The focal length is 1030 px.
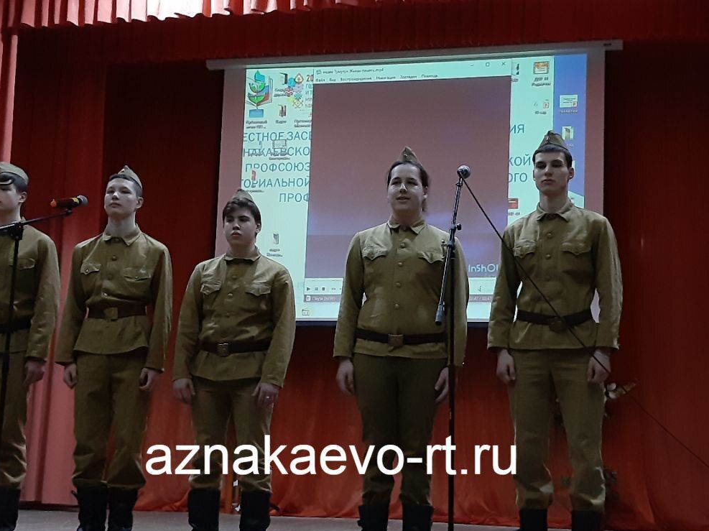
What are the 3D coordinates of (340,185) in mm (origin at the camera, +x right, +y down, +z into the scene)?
(-82, -481, 6148)

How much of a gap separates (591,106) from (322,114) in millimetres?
1579

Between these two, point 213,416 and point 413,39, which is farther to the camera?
point 413,39

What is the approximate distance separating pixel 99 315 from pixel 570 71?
10.7 ft

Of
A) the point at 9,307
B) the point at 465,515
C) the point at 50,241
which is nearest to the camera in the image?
the point at 9,307

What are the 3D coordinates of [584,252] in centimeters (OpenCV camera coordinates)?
(75, -4, 339)

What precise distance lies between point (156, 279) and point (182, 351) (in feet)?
1.01

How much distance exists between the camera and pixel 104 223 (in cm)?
652

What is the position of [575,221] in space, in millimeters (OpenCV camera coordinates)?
(732, -145, 3435)

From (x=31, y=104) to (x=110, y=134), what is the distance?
535 millimetres

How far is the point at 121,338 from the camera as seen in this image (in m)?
3.76

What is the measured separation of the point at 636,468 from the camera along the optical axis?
5.73 meters

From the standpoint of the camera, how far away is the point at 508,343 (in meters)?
3.44

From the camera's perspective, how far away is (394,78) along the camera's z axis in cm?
617

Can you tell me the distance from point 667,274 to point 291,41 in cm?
259

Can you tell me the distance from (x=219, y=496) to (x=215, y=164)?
3225 millimetres

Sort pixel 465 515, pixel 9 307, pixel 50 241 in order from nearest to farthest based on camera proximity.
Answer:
pixel 9 307, pixel 50 241, pixel 465 515

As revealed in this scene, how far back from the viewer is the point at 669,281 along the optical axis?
584cm

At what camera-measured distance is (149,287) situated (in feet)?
12.7

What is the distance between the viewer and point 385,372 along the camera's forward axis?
347cm

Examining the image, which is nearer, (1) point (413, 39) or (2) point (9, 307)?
(2) point (9, 307)

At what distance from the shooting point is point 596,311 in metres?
5.63

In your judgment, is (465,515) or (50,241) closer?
(50,241)
